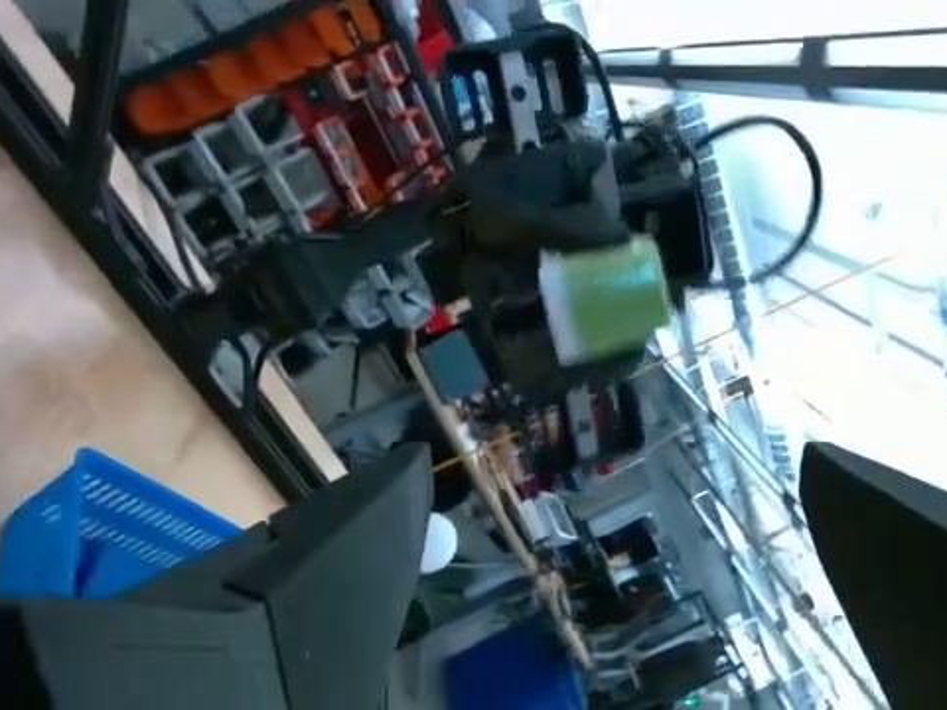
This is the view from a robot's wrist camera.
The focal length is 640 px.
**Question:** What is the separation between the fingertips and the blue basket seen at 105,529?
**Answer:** ~396 millimeters

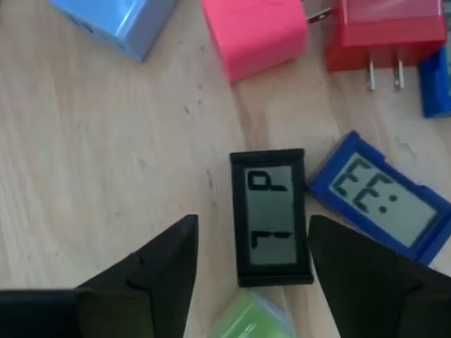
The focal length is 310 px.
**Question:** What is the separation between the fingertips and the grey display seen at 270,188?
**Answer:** ~33 millimeters

